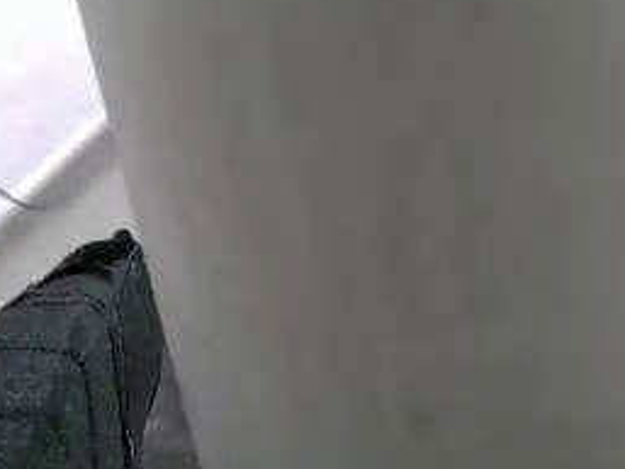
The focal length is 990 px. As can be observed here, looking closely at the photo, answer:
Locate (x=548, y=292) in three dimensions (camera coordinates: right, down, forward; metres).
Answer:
(0.013, 0.003, 0.055)

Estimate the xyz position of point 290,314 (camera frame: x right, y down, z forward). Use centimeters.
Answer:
(-0.1, 0.5, 5.9)

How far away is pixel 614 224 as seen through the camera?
0.054m

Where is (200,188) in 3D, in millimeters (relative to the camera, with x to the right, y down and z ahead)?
(-7, -3, 59)

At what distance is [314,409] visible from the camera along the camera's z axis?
0.061 m

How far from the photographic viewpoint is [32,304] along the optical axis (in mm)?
84

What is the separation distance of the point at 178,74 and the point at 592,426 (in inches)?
1.25

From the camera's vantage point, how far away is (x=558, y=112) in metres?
0.052

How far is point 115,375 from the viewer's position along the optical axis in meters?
0.083

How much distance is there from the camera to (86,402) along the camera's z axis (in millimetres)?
76

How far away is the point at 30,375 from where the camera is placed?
0.244 ft

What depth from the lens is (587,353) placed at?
0.186 feet

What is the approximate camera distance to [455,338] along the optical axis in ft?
0.185
